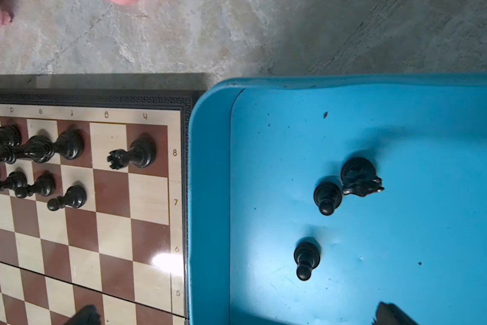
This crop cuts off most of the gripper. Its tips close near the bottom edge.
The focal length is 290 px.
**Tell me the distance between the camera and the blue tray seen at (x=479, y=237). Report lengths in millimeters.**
146 millimetres.

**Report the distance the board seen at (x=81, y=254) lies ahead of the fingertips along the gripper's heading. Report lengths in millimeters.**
108 millimetres.

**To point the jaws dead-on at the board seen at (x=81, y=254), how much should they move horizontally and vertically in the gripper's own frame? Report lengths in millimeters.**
Left by 119 millimetres, down by 77 millimetres.

